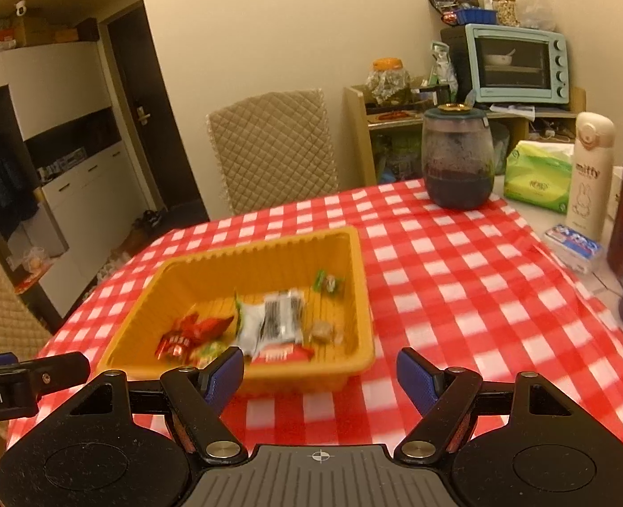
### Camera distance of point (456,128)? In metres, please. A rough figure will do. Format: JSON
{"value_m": 0.45}

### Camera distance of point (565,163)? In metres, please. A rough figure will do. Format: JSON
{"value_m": 0.43}

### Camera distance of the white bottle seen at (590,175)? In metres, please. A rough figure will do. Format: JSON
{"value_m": 0.33}

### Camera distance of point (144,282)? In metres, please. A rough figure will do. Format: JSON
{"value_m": 0.54}

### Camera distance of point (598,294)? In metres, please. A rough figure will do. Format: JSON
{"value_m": 0.29}

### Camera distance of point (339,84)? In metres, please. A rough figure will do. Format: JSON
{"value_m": 1.25}

